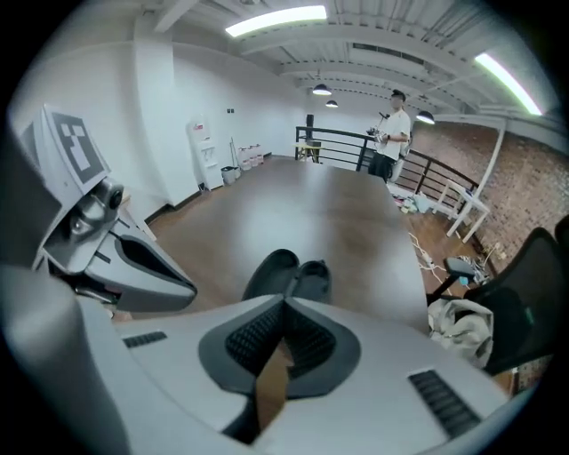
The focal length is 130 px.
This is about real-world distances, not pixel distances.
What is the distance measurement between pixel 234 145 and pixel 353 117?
4817mm

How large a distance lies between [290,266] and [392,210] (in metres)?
0.525

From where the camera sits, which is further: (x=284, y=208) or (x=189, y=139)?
(x=189, y=139)

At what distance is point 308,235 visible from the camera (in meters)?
0.382

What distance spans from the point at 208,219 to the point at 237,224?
0.386ft

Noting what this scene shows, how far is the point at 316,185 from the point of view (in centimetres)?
64.4

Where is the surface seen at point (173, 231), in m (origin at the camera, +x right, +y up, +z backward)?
(-0.377, -0.022, -0.388)

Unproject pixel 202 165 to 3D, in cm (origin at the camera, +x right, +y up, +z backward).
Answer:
(-140.5, 103.1, -201.6)

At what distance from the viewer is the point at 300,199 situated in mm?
536

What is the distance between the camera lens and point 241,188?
0.611m

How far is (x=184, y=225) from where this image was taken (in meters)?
0.412

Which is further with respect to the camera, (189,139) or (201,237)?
(189,139)

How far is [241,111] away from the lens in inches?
96.42

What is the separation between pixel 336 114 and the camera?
14.152 feet

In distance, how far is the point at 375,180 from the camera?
0.740 metres

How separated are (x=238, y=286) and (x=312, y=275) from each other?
0.162 meters
